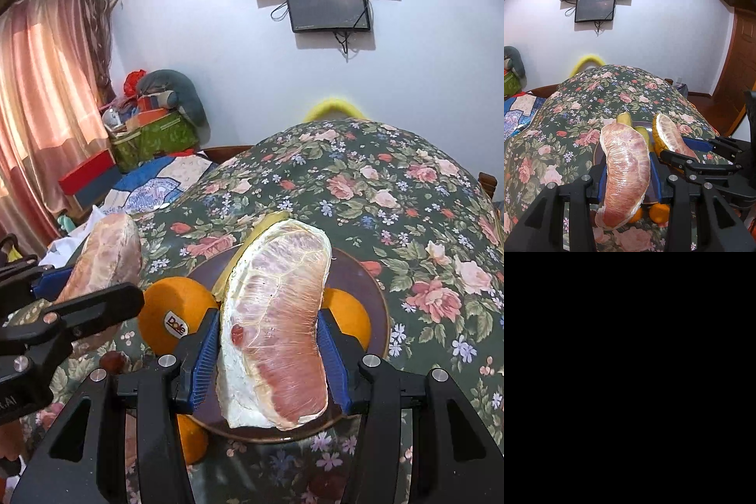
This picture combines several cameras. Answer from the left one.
distance camera to the plate seen at (381, 306): 161 millimetres
pixel (107, 183) distance to camera: 936 millimetres
direct distance the plate seen at (381, 306)–the small dark red fruit seen at (113, 360): 233 millimetres
closest to lens, pixel (77, 282) or the small dark red fruit seen at (113, 360): pixel (77, 282)
